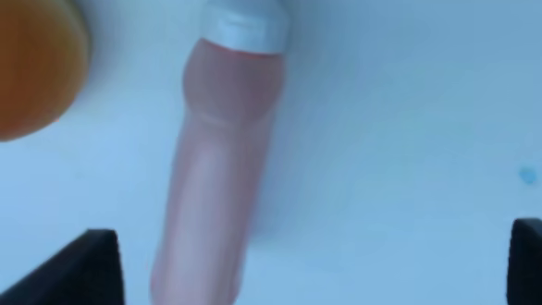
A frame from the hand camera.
hmm, the red-orange fruit... left of my hand or right?
Answer: left
Need to know: does aligning with the pink bottle require a leftward move of the jaws?
Answer: Yes
how much further forward from fingertips to the pink bottle
I need it in cm.
Answer: 5.2
